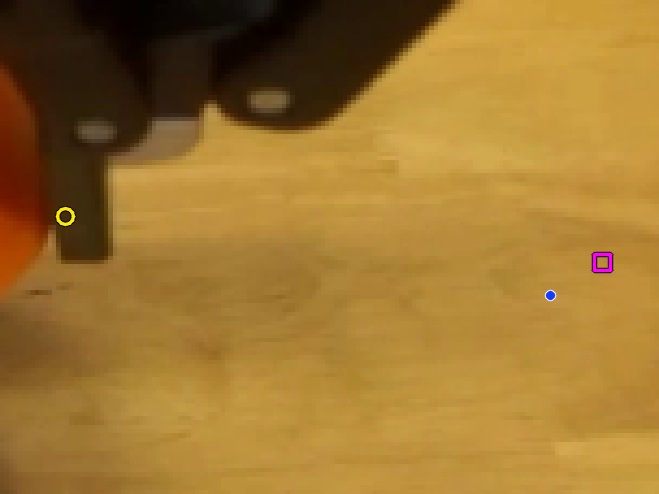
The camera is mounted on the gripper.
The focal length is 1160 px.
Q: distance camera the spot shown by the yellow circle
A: approximately 14.7 centimetres
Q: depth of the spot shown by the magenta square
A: approximately 32.3 centimetres
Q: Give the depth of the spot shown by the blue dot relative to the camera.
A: approximately 31.7 centimetres
